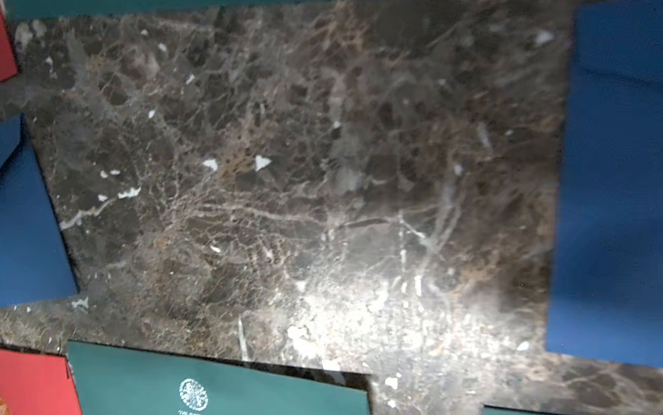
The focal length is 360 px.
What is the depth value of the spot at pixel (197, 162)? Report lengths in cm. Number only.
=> 17.5
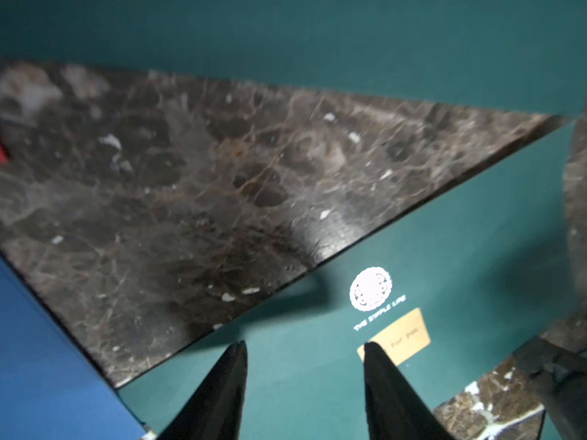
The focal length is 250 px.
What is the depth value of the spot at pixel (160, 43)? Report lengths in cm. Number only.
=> 7.2
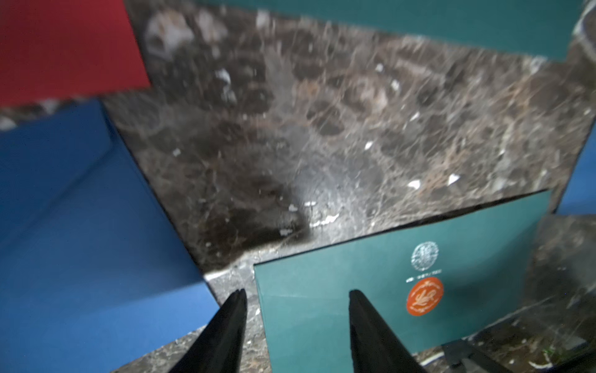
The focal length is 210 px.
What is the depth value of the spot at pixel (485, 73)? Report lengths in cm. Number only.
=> 11.4
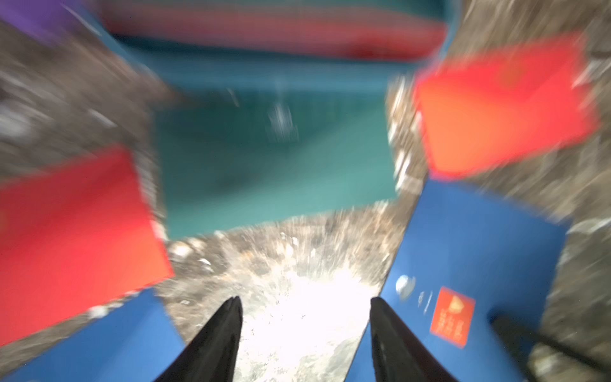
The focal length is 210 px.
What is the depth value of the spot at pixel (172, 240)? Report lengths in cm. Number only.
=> 18.8
